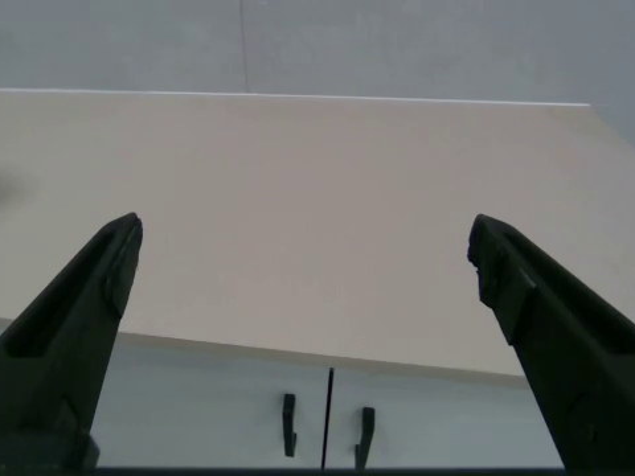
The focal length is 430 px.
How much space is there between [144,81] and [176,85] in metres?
0.06

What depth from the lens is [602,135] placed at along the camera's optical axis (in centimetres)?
65.3

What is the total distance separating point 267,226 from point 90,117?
1.396ft

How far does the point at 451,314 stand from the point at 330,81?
19.78 inches

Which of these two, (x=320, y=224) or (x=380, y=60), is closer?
(x=320, y=224)

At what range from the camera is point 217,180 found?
53.4 centimetres

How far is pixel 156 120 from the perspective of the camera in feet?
2.18

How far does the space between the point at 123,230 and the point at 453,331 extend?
0.32m

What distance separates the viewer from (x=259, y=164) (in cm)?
56.4

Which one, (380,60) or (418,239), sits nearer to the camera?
(418,239)

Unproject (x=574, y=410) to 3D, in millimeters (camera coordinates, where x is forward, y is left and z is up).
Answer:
(84, -47, -32)

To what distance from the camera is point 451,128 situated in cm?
66.0

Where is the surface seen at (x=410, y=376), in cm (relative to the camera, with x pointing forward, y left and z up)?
(36.0, -7.4, -11.3)

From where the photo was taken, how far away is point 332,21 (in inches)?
26.73

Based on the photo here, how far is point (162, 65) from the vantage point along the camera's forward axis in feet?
2.45

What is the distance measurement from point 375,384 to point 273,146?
13.99 inches

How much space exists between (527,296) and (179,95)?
75.8 centimetres

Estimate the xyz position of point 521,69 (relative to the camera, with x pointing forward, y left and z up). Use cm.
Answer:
(70.6, -31.7, 26.5)

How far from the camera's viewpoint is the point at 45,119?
66.7 cm

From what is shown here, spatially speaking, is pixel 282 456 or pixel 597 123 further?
pixel 597 123

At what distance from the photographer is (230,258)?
42.7 cm
